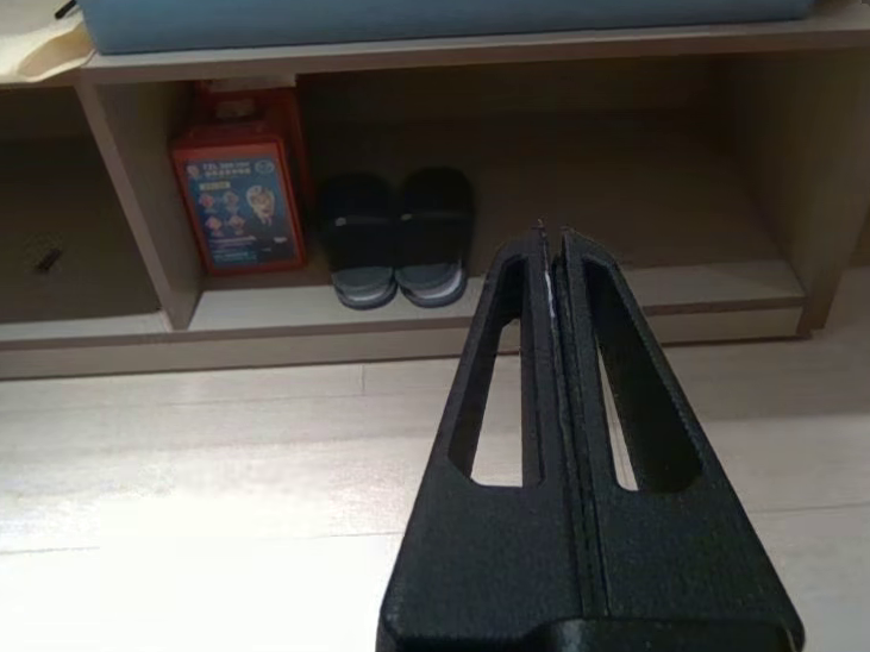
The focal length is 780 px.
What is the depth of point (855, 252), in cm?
115.0
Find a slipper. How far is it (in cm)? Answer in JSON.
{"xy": [436, 227], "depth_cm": 105.2}
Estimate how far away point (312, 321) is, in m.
0.975
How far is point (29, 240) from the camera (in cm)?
110.1
